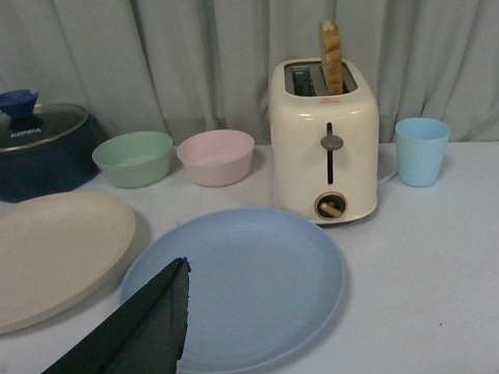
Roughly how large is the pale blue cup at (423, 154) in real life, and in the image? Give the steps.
True span ≈ 10.2 cm
Edges: (423, 118), (423, 186)
Span in the image = 186 - 118 = 68 px
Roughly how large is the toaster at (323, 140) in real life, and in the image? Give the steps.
True span ≈ 18.7 cm
Edges: (323, 79), (323, 223)
Span in the image = 223 - 79 = 144 px
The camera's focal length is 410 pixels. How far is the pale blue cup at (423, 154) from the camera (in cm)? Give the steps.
Distance = focal length × true span / span in the image = 410 × 10.2 / 68 = 61.5 cm
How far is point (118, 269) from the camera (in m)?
0.462
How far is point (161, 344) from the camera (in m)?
0.084
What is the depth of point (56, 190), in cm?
60.2
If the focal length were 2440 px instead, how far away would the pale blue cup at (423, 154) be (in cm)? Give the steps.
Distance = focal length × true span / span in the image = 2440 × 10.2 / 68 = 366.0 cm
